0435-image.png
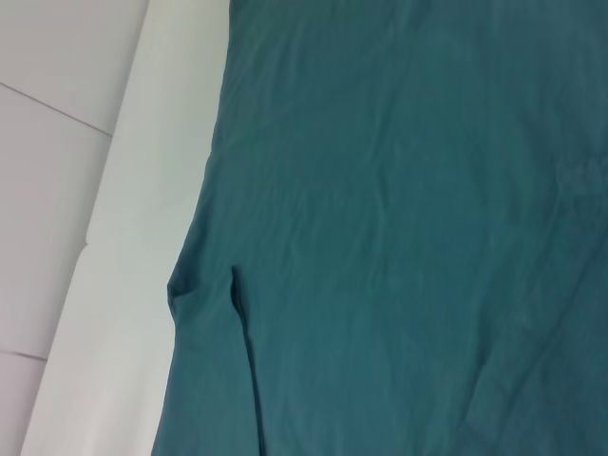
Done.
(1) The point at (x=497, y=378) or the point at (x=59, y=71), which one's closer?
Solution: the point at (x=497, y=378)
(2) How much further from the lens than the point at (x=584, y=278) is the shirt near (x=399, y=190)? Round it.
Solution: 0.12 m
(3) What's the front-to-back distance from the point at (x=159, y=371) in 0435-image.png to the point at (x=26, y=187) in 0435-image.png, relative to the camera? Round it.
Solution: 0.32 m
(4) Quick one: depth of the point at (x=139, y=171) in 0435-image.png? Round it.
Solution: 0.83 m
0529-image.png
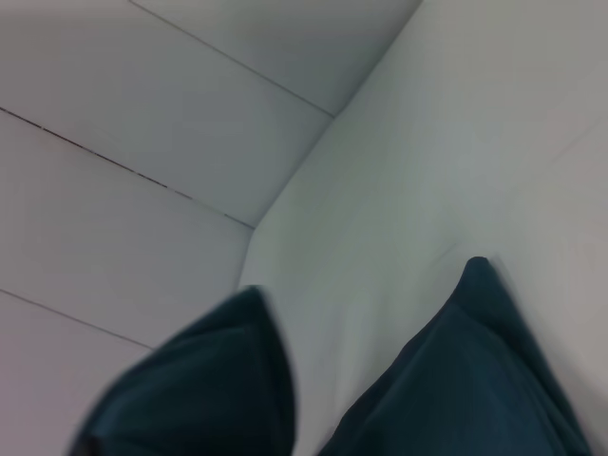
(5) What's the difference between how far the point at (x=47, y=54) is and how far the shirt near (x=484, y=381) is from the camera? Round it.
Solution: 0.71 m
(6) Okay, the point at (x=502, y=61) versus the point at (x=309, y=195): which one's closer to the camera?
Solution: the point at (x=502, y=61)
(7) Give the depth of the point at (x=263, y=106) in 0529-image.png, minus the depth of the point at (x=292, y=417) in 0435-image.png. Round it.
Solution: 0.73 m
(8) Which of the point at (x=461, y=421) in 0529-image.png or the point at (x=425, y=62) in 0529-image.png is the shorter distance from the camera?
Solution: the point at (x=461, y=421) in 0529-image.png
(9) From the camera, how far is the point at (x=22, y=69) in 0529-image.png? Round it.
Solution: 1.13 m
